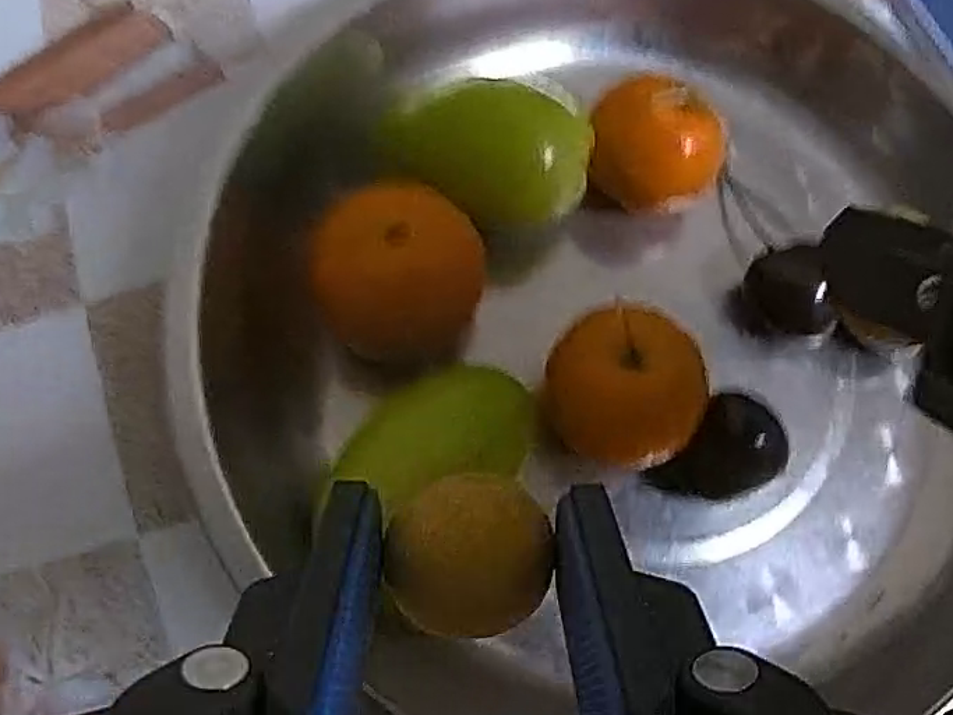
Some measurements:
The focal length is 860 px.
Q: Planning a pinch grasp on the orange at [399, 271]: how wide is it? A rough figure will do.
A: 39 mm
Q: quick check: the steel bowl at [888, 567] or the small round brownish-yellow fruit at [469, 542] closer to cam?
A: the small round brownish-yellow fruit
Q: I want to know how far the small round brownish-yellow fruit at [469, 542] is from the orange at [399, 271]. A rough figure will do.
A: 79 mm
